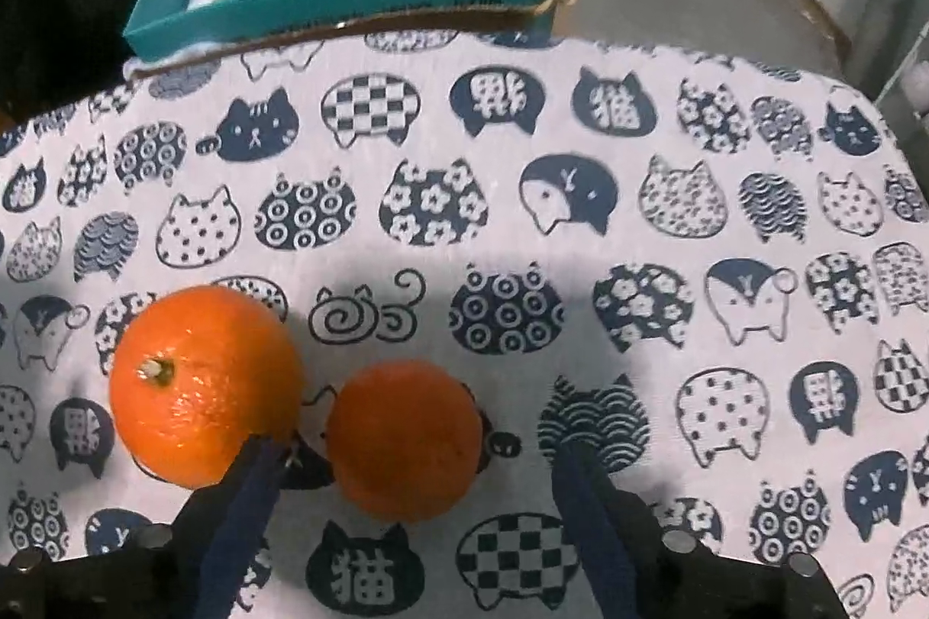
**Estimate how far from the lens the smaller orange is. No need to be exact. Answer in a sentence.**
In this image, the depth of the smaller orange is roughly 118 mm.

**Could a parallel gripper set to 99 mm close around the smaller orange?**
Yes.

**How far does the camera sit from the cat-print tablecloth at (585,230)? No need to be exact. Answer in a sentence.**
The z-distance from the camera to the cat-print tablecloth is 167 mm.

